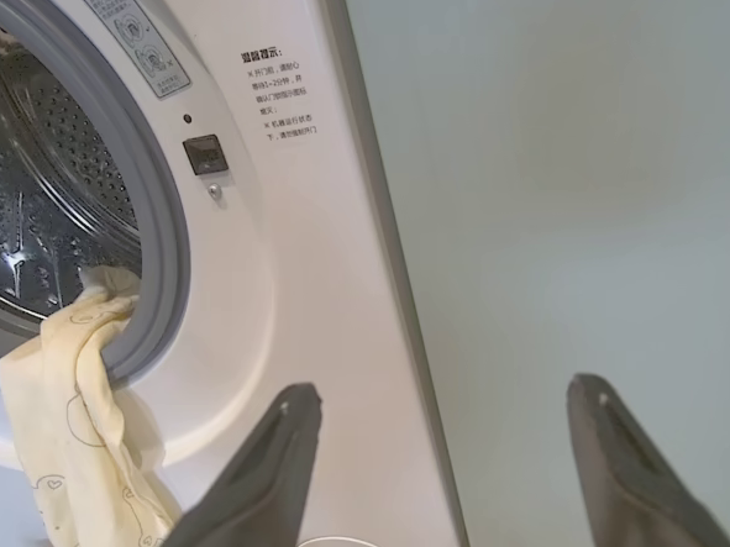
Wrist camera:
How far away does the point at (503,394) sit from the point where this was shot, in centimetres? No need to be exact.

Approximately 41 centimeters

How far away does the point at (332,280) sit from the point where this was shot, in centimetres? No need to be exact.

Approximately 39 centimeters

How far away does the point at (503,501) sit from the point where this was shot, in centimetres? No need to be exact.

Approximately 46 centimeters

How far away does the point at (231,9) sit from the point where this was shot, in centimetres? No need to be exact.

Approximately 32 centimeters

